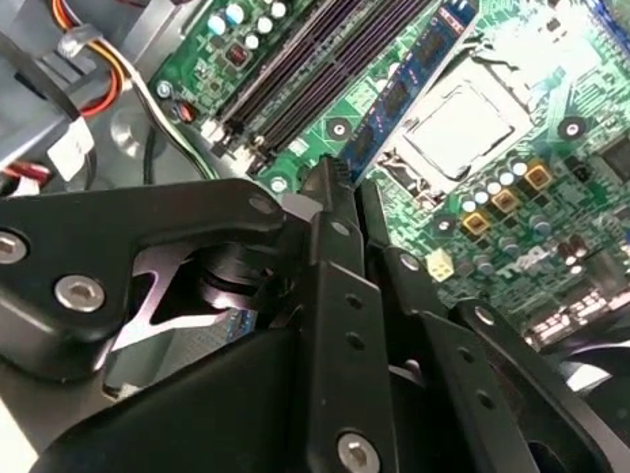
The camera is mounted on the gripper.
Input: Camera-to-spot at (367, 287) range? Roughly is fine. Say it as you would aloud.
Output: Ten centimetres.
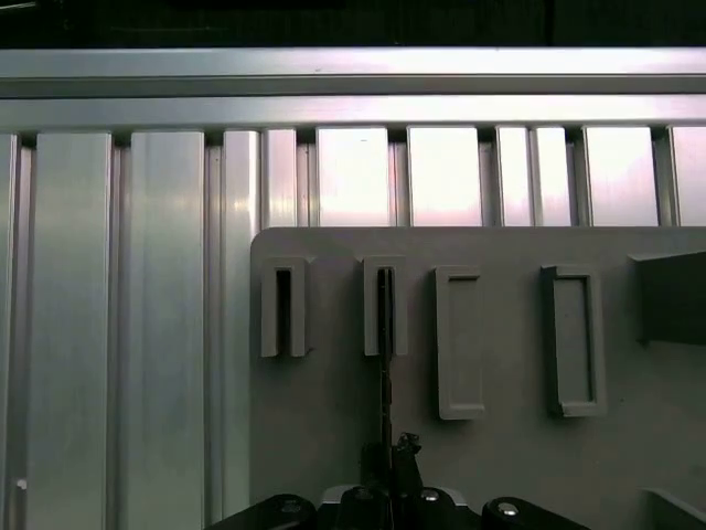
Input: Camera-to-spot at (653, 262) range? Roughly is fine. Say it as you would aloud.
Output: Seventeen centimetres.
